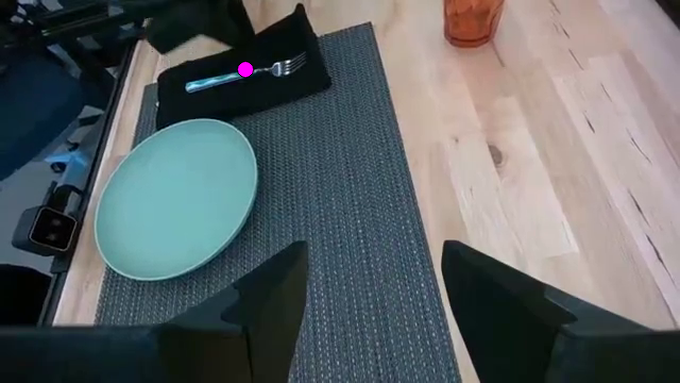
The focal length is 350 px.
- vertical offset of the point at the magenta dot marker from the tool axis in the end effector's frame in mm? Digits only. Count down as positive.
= -49
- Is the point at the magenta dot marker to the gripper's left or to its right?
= left
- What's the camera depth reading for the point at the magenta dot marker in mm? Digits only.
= 475
